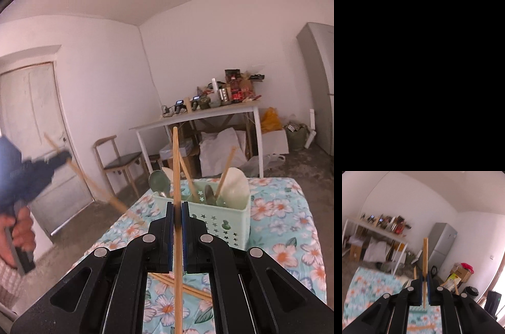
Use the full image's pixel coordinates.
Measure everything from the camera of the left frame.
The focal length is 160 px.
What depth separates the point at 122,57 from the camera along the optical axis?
1.989m

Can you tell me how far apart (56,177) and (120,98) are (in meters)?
1.347

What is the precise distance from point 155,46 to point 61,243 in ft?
10.247

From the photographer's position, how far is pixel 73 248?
110.1cm

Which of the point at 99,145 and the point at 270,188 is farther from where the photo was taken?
the point at 99,145

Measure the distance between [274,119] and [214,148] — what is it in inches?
35.61

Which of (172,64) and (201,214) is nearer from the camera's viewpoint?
(201,214)

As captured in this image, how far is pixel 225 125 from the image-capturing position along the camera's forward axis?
1.890 meters

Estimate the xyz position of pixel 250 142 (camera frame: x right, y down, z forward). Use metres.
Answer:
(0.934, -0.277, 1.578)

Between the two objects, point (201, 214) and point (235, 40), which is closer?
point (201, 214)

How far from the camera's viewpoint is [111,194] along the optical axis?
181.6cm

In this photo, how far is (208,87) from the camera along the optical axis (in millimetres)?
1876

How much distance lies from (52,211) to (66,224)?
0.239 m

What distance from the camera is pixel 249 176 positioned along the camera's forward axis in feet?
4.125

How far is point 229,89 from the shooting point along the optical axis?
1.312 meters

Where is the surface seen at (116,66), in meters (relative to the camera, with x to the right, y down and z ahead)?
(-0.780, -1.486, 1.934)

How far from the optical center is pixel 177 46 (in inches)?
78.24
